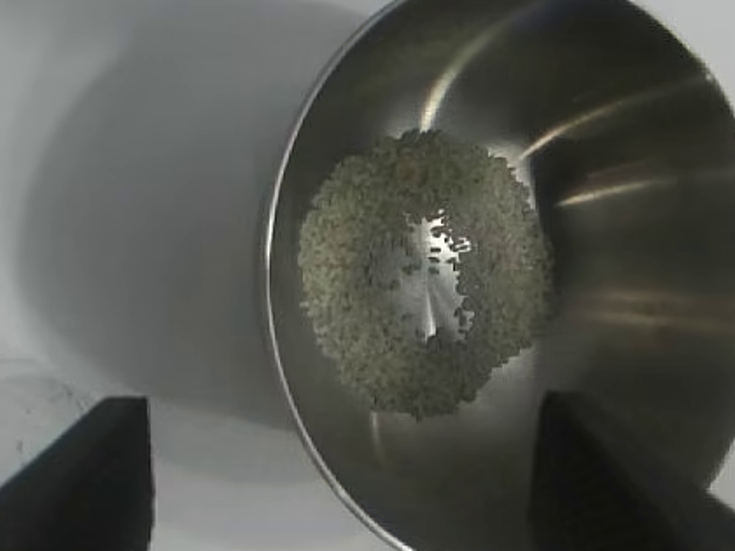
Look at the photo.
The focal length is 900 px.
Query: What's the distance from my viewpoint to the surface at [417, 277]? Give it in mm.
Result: 385 mm
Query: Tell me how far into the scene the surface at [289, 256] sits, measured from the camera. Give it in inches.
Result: 14.3 in
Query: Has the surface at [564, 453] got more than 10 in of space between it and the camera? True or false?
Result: False
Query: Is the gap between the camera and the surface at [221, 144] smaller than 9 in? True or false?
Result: False
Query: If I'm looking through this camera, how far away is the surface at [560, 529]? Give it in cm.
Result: 11.3 cm
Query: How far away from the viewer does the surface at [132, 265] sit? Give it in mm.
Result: 347 mm
